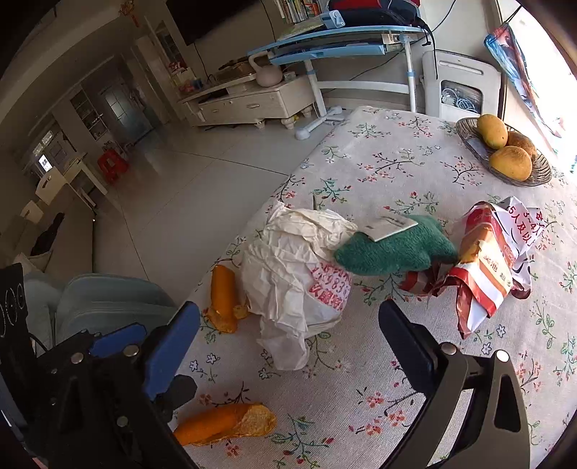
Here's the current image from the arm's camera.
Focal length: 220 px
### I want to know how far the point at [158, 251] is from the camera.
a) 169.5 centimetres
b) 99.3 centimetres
b

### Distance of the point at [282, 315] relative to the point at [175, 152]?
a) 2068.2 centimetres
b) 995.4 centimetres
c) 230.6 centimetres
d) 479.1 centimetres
c

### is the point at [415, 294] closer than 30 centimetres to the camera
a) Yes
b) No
a

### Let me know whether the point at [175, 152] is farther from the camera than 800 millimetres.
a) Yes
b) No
a

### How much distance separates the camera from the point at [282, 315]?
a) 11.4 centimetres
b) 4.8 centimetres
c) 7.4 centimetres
a

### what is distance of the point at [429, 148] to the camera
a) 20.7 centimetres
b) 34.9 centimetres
a

